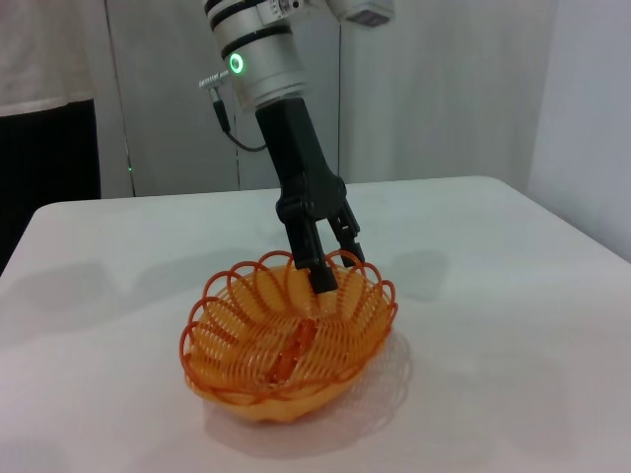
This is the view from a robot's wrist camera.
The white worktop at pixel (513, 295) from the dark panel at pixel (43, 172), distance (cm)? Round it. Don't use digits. eighty-four centimetres
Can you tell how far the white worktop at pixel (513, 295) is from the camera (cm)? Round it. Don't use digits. fifty-six centimetres
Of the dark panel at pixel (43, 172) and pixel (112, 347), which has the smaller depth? pixel (112, 347)
